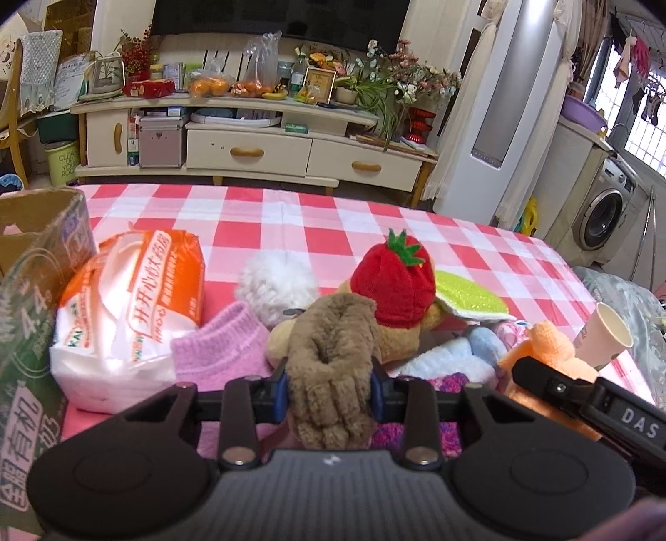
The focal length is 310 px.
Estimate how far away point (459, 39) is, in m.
1.06
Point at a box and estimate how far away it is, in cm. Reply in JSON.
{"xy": [160, 134], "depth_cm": 96.9}
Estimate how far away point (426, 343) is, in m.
0.23
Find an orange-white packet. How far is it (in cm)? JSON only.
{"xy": [135, 297], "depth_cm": 14.5}
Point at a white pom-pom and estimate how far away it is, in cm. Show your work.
Pixel: (276, 282)
Endpoints: (249, 260), (299, 308)
Span in the image = sqrt((299 - 249)**2 + (308 - 260)**2) = 69 px
Actual span ~ 5.0 cm
Depth = focal length * actual span / span in the image = 310 * 5.0 / 69 = 22.5 cm
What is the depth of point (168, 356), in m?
0.14
